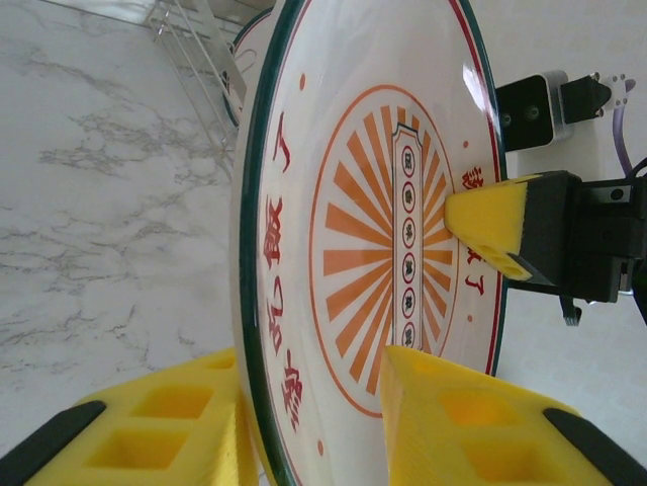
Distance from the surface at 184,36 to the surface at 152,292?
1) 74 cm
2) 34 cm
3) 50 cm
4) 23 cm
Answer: 2
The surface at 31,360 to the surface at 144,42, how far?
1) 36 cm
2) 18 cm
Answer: 1
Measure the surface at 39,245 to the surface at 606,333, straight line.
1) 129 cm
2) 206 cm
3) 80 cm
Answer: 3
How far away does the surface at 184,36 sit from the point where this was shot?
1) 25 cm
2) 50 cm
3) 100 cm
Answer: 2
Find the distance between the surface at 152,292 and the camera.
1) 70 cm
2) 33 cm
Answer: 2
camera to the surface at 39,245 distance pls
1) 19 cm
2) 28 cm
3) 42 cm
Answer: 2
